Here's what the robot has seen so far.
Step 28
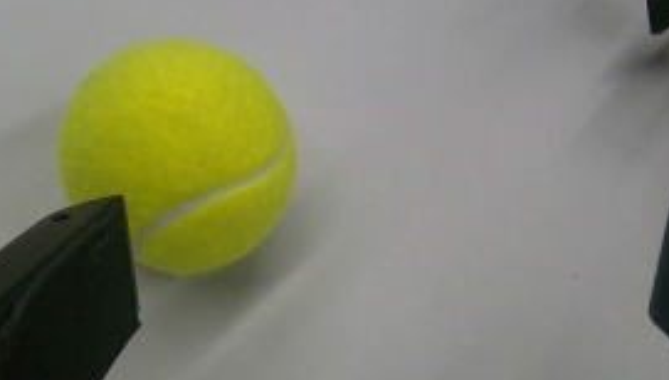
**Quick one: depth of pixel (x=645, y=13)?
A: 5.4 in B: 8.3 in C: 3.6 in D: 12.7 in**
D

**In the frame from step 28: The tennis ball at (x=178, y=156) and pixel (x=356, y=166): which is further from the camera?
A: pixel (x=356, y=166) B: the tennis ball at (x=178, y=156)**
A

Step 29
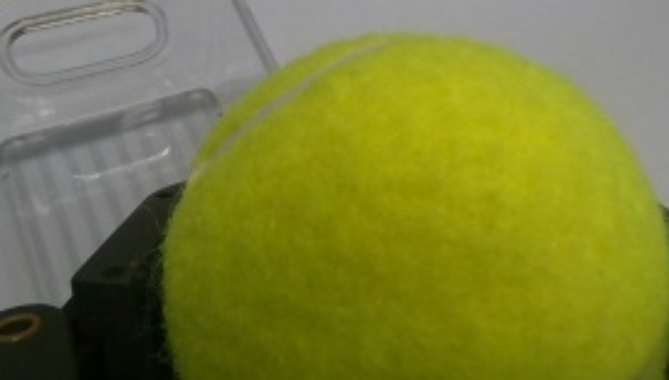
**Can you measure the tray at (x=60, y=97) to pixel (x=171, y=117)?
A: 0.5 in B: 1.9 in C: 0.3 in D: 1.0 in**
B

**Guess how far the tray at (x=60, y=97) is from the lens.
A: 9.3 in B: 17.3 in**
A

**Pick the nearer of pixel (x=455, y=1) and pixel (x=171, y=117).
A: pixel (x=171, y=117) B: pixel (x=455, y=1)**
A

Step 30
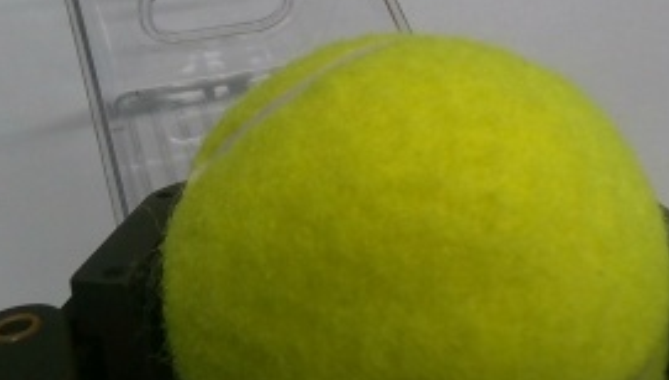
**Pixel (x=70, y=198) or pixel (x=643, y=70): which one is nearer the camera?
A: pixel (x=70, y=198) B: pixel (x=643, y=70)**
A

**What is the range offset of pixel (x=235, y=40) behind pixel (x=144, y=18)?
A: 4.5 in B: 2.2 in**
B

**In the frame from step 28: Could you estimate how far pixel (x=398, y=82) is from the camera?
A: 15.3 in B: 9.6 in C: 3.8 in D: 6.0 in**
B

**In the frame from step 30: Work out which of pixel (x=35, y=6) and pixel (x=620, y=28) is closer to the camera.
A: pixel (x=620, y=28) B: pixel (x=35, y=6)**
B

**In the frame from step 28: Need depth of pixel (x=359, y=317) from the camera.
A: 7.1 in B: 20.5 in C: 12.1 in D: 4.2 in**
A

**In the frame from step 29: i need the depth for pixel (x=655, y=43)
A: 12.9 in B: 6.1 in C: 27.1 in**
A

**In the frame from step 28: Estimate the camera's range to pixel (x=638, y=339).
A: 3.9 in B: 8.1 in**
B

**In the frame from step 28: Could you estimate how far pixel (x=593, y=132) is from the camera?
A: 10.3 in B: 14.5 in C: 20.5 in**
A

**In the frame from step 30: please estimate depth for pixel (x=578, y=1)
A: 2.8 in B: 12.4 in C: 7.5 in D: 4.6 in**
B

